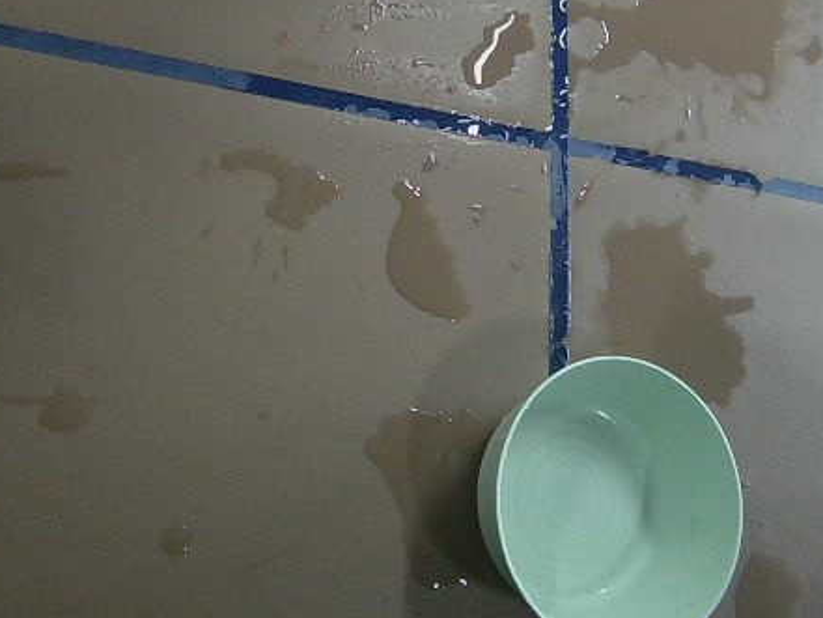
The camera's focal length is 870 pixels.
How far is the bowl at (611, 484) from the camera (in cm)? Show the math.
Actual span ~ 11.5 cm
Edge pixels: (523, 596), (714, 417)
Span in pixels = sqrt((714 - 523)**2 + (596 - 417)**2) = 262 px
Distance from the camera = focal length * actual span / span in pixels = 870 * 11.5 / 262 = 38.2 cm
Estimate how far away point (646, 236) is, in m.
0.454
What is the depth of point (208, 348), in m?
0.362
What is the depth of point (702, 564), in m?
0.381
